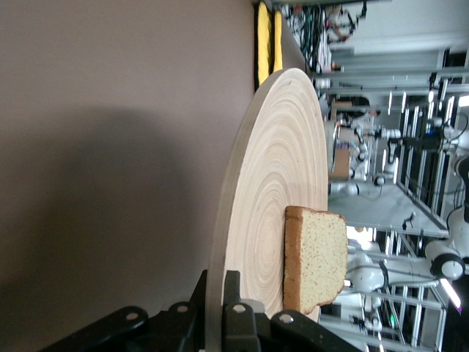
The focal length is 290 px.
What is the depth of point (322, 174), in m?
0.351
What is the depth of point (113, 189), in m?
0.261
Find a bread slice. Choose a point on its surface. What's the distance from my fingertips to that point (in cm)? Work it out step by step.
Where the fingertips would meet: at (218, 286), depth ≈ 16.4 cm
Bread slice: at (316, 248), depth ≈ 30.9 cm
Ahead = object depth - fingertip depth = 30.9 - 16.4 = 14.5 cm
Right of the fingertips ≈ 9.8 cm
Down from the fingertips ≈ 1.4 cm
Straight-line distance = sqrt(ahead^2 + right^2 + down^2) = sqrt(14.5^2 + 9.8^2 + 1.4^2) = 17.6 cm
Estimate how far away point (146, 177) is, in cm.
30.6
